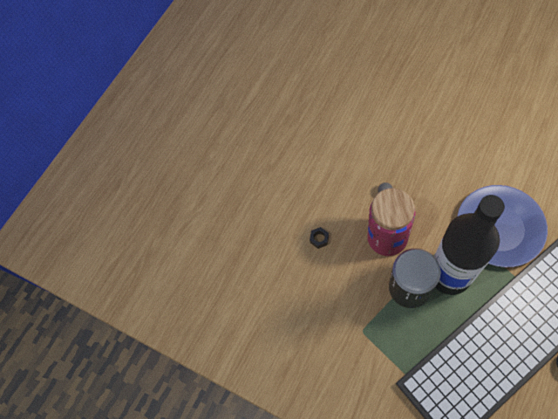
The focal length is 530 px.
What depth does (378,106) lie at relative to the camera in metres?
1.06

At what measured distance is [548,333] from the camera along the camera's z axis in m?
0.83

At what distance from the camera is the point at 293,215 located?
991 millimetres

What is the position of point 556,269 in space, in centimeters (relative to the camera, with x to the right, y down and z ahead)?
(47.4, 10.2, 87.0)

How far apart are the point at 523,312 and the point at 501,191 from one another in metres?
0.22

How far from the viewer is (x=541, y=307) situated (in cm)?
85.2

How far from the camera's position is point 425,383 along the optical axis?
829 millimetres

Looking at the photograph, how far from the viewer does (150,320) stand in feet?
3.11

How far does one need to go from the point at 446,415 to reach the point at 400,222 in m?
0.31

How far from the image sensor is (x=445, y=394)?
81.9 cm

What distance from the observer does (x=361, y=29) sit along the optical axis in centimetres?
114.2

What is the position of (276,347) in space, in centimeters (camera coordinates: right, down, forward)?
(-0.3, 23.5, 89.9)

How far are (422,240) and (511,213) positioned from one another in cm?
17.0

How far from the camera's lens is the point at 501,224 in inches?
36.47

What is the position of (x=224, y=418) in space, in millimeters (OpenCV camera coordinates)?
(-156, 601, 1529)

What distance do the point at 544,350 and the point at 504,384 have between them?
88 mm

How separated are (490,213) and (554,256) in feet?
1.11
